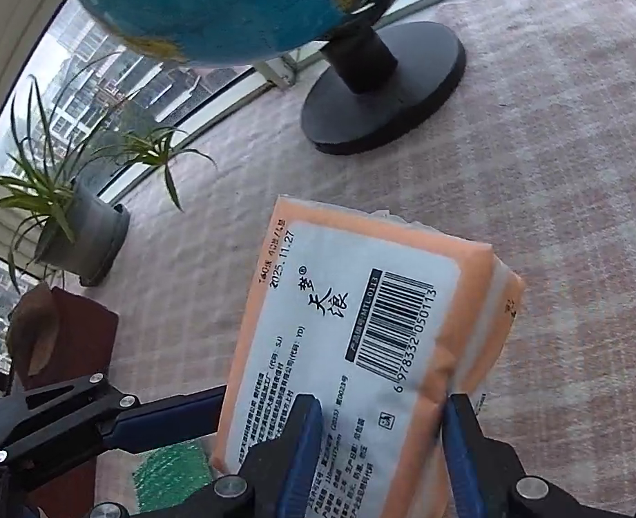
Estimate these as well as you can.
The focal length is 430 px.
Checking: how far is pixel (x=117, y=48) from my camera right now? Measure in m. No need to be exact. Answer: 0.52
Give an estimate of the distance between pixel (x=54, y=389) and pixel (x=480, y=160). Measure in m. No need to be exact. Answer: 0.29
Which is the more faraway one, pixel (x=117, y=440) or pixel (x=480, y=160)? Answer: pixel (x=480, y=160)
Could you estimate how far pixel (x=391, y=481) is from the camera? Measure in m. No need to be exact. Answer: 0.11
